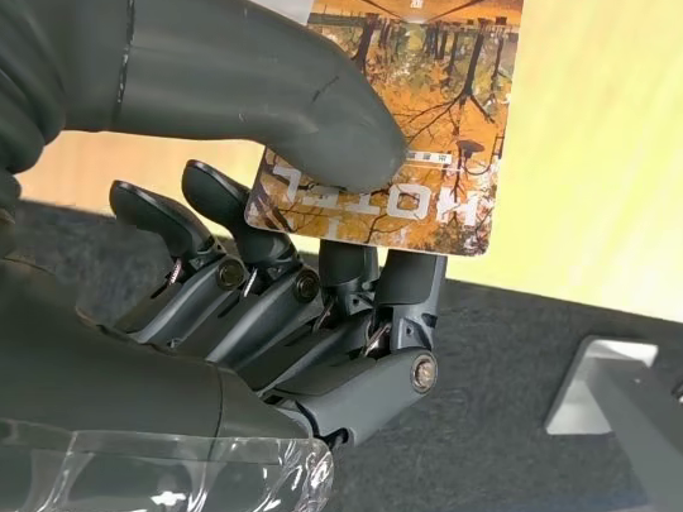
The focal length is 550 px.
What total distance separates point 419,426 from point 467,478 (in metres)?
0.278

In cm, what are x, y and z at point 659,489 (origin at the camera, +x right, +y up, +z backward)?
(73.4, -54.1, -119.2)

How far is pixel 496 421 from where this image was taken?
4.746 ft

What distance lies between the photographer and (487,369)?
1.363 metres

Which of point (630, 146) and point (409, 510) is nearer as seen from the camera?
point (630, 146)

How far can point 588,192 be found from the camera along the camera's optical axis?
0.318m

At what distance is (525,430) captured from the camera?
4.912ft

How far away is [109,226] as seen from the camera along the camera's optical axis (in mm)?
982

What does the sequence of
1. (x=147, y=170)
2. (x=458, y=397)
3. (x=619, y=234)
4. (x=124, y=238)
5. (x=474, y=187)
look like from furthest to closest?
(x=458, y=397), (x=124, y=238), (x=619, y=234), (x=147, y=170), (x=474, y=187)

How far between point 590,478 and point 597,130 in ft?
5.629

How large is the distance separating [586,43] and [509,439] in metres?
1.405

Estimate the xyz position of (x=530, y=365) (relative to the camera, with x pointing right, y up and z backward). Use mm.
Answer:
(502, -292, -1406)

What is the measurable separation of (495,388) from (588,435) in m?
0.449

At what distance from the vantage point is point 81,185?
0.244 m

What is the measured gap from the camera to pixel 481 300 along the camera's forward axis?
50.10 inches

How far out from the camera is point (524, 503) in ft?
5.328

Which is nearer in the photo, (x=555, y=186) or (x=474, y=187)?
(x=474, y=187)

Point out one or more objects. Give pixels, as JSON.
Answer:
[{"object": "card", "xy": [397, 94]}]
